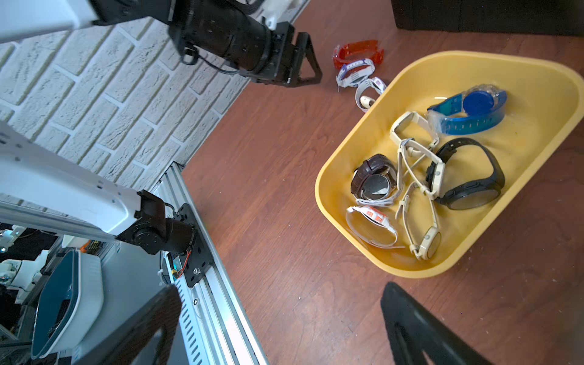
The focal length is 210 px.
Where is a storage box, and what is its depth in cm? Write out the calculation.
Position in the image: (524, 143)
Endpoints: (385, 90), (511, 199)
Apparent span = √((511 - 385)² + (199 - 90)²) = 167 px
Physical span ≈ 17.7 cm
Distance from the camera = focal length × physical span / apparent span = 210 × 17.7 / 167 = 22.3 cm
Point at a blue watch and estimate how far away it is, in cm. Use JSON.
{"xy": [479, 102], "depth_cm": 23.7}
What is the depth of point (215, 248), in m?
0.419
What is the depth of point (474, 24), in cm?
29.5
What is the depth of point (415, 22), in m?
0.350
